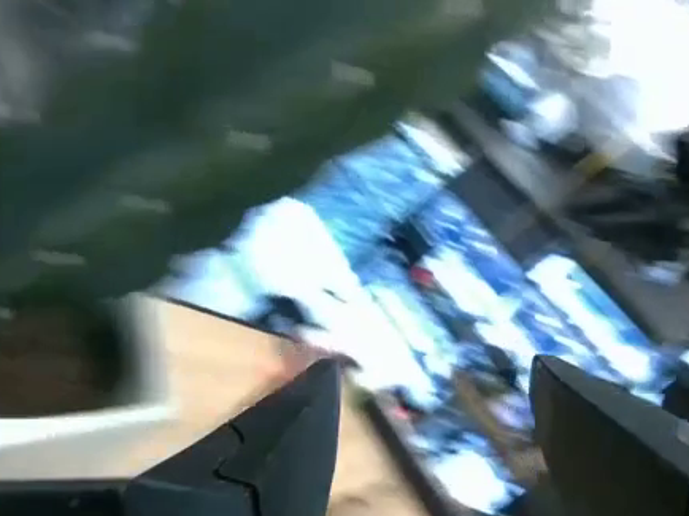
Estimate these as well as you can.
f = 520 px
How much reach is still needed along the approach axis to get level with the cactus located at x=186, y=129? Around 45 millimeters to go.
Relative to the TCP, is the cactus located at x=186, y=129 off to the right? no
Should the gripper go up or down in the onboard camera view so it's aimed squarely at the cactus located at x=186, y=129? Looks like up.
